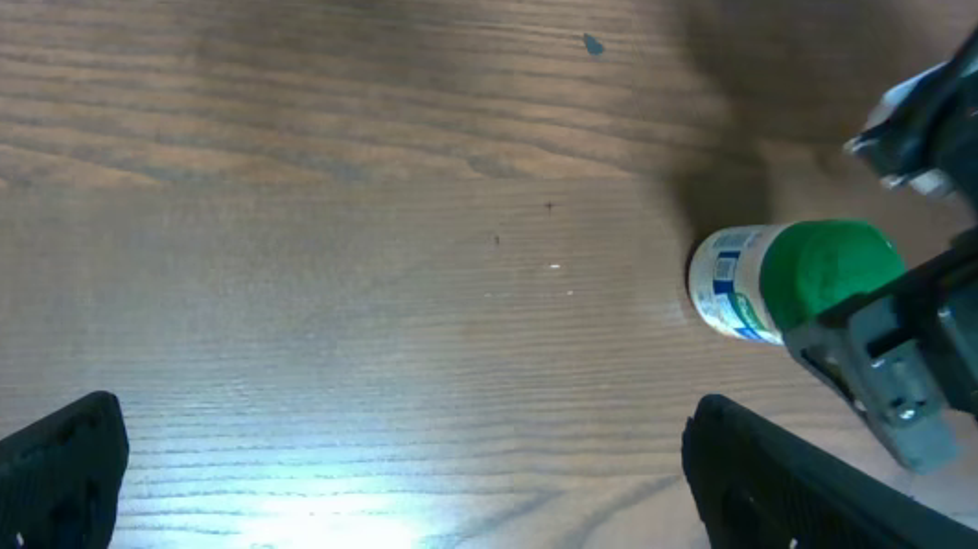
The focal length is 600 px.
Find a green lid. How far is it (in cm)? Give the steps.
Pixel: (831, 260)
Edge pixels: (761, 291), (880, 234)
Apparent size = √((880 - 761)² + (291 - 234)²) = 132 px
Real size ≈ 6.1 cm
Distance from the camera = focal length · real size / apparent size = 600 · 6.1 / 132 = 27.7 cm
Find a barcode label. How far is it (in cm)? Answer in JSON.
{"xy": [724, 264], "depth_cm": 33.4}
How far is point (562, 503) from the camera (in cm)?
33.8
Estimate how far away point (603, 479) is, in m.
0.34
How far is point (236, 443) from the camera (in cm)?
30.7
